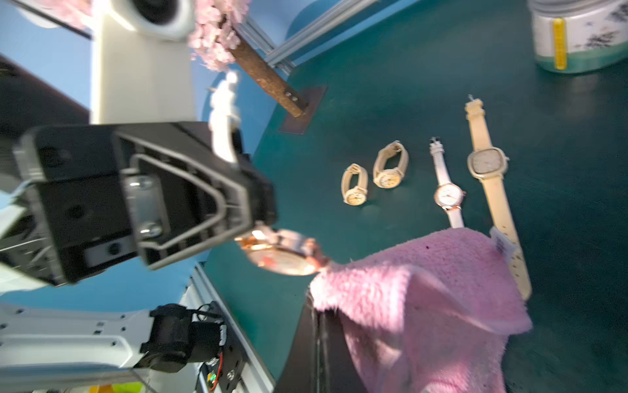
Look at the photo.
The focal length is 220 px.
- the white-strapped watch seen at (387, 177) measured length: 0.075 metres.
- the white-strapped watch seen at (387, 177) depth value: 0.323 metres.
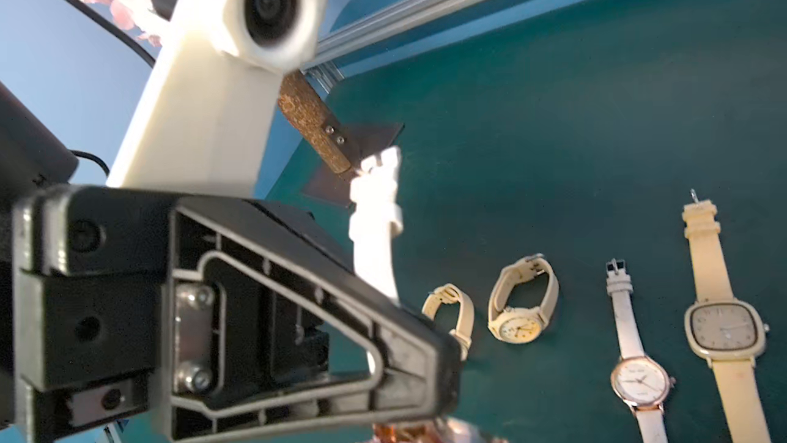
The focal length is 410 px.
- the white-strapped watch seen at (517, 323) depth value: 0.315 metres.
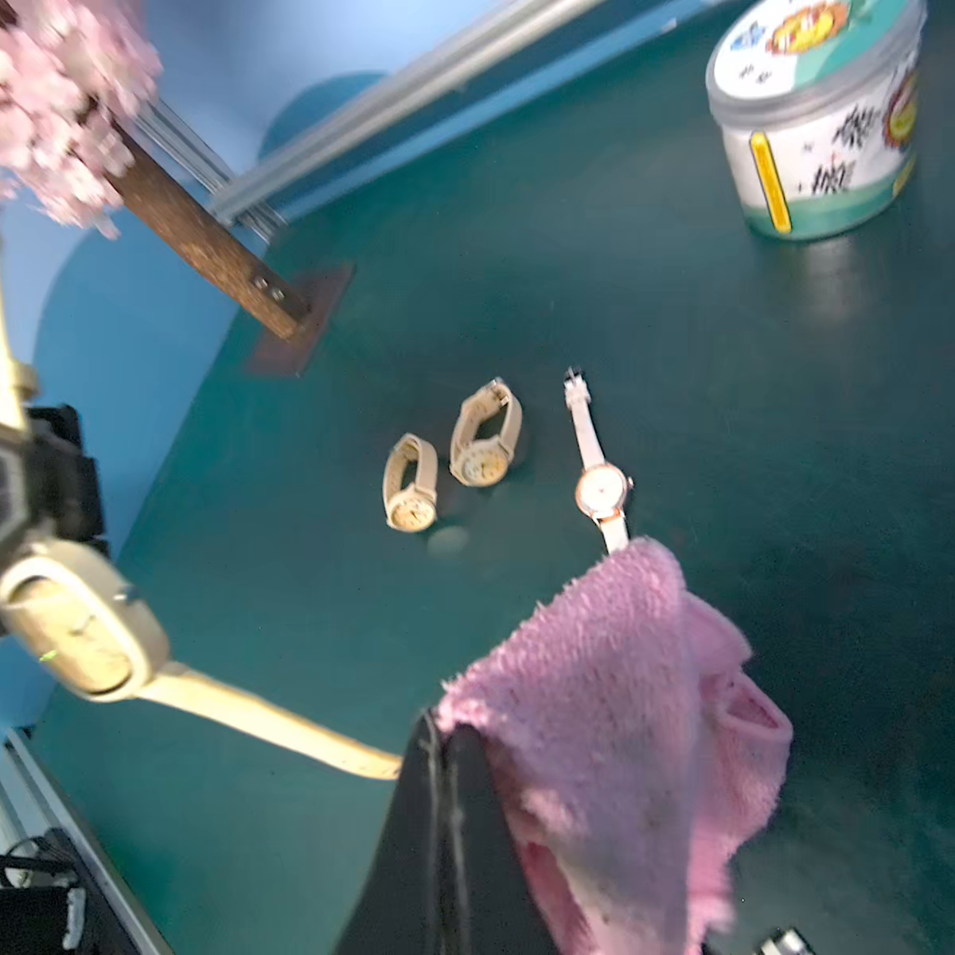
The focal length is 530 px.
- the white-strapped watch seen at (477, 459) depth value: 0.347 metres.
